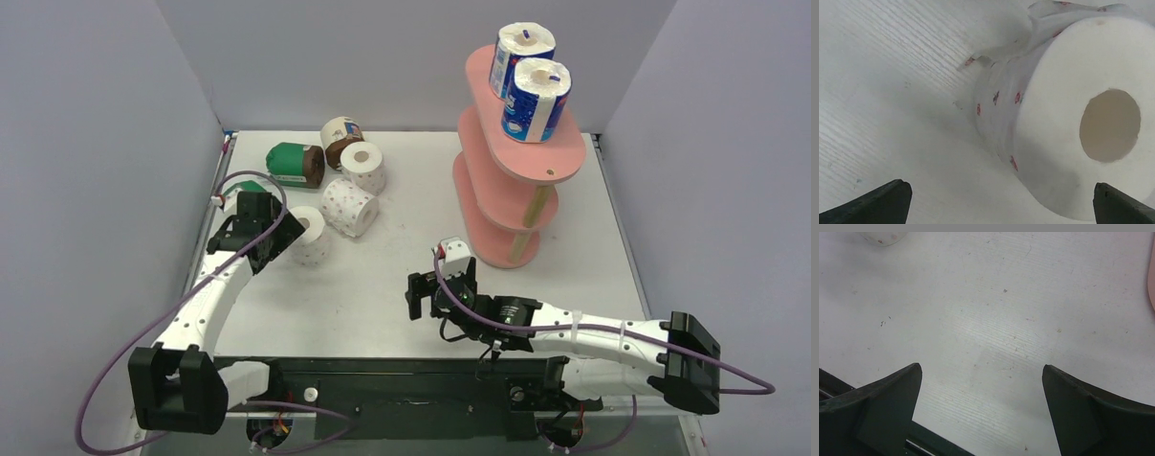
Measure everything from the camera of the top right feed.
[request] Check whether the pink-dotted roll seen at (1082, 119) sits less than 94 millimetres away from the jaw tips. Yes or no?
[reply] Yes.
